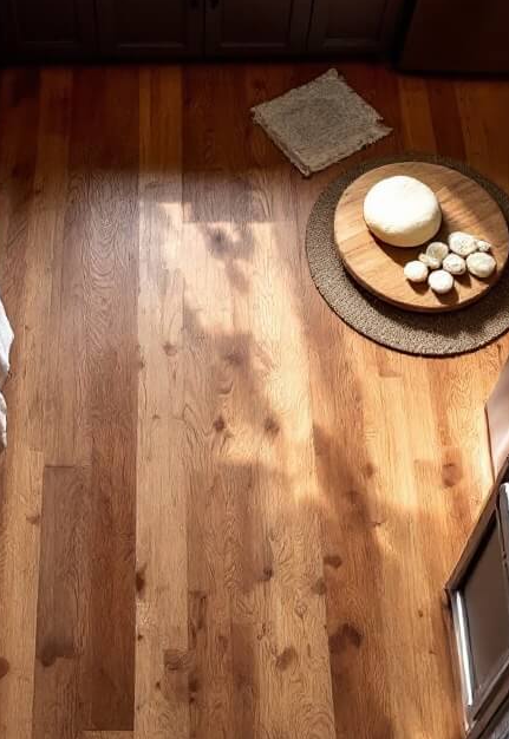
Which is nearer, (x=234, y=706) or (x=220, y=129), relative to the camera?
(x=234, y=706)

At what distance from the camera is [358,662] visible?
3.49 metres

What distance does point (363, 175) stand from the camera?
4130 mm

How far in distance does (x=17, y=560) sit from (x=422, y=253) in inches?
65.5

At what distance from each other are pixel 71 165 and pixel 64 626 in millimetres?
1627

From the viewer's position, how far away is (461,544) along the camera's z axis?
3.65m

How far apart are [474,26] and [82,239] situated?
160 cm

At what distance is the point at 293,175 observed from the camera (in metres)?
4.19

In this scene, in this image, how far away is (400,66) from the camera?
4.36m

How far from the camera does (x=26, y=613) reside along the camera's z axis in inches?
136

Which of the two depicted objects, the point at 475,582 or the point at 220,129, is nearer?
the point at 475,582

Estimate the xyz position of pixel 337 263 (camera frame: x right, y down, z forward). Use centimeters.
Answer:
(28, -37, 401)

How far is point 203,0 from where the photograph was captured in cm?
403

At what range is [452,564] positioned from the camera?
3.63 metres

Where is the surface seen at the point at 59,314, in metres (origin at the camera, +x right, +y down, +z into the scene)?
(-0.65, -0.18, 3.87)

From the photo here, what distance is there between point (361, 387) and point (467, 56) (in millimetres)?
1359

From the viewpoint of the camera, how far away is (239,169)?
165 inches

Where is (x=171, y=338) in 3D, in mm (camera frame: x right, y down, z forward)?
(-275, -106, 3863)

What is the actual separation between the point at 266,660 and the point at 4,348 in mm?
1156

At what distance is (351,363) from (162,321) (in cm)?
64
